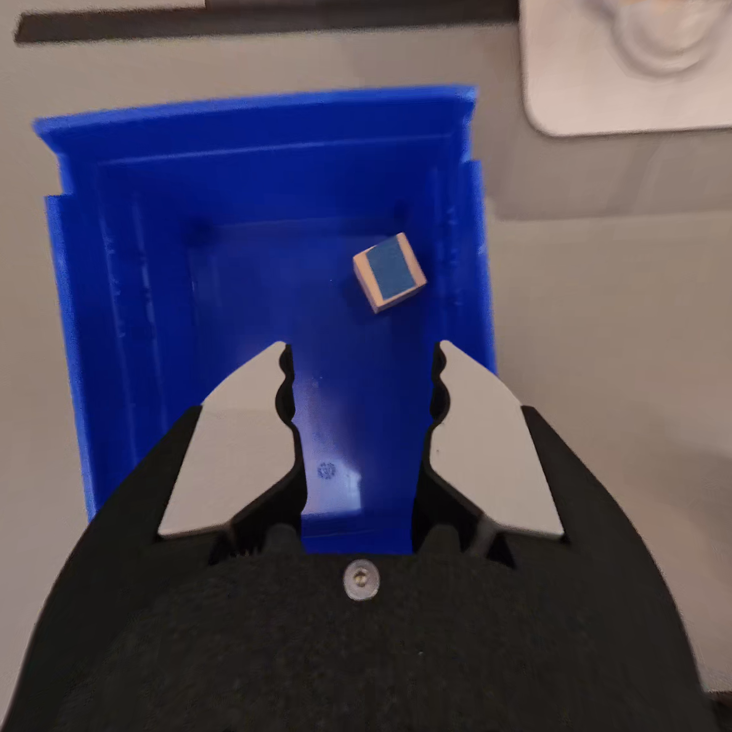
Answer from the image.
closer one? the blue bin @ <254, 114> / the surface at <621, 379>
blue bin @ <254, 114>
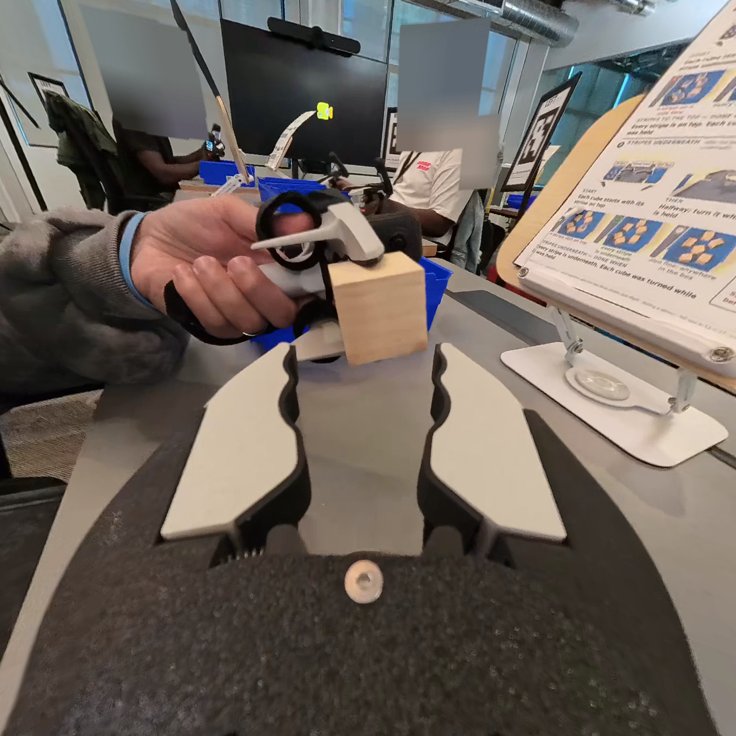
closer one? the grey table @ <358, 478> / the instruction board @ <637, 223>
grey table
